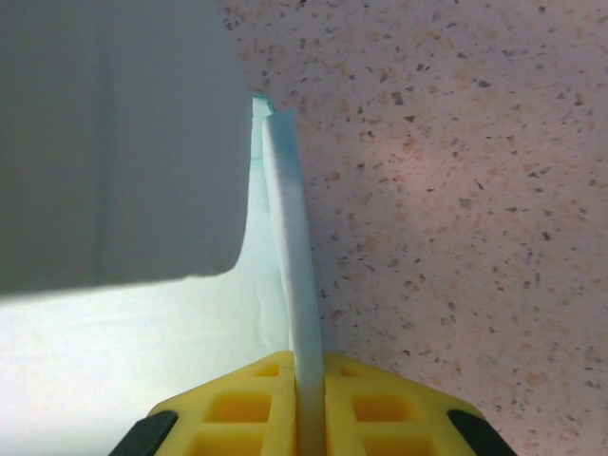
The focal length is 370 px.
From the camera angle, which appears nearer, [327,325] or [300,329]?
[300,329]

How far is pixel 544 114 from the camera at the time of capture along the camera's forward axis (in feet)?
0.389

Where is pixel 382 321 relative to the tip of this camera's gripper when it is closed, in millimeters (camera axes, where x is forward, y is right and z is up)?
(24, 23, 6)

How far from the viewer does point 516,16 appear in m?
0.120

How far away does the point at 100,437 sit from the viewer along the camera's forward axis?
0.388 feet

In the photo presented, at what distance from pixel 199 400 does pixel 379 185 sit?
0.081 m

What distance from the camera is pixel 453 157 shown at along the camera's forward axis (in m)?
0.119

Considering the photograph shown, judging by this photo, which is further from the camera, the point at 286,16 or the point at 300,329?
the point at 286,16

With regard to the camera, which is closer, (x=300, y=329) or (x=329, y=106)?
(x=300, y=329)

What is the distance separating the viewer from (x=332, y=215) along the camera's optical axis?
0.118m

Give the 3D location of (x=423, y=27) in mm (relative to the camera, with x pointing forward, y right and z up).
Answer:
(120, 38, 67)

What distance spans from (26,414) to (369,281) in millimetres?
118

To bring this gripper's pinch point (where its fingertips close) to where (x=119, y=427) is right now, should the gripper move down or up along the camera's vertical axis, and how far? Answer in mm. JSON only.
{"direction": "down", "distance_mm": 28}

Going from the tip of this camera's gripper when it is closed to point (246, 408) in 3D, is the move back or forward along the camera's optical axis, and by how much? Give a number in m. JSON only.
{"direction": "back", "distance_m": 0.021}

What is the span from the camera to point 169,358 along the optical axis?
0.388ft

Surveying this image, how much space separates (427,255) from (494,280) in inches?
0.89

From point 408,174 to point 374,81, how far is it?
0.032 metres

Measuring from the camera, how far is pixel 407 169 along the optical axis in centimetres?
11.9

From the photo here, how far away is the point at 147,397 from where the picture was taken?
0.118 metres

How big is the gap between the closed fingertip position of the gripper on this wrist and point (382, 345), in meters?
0.033

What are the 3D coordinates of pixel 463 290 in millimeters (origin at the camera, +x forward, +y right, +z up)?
(117, 50, -18)

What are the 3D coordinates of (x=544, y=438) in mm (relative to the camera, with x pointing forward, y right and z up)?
(115, 75, -65)

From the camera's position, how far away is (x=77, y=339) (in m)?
0.118
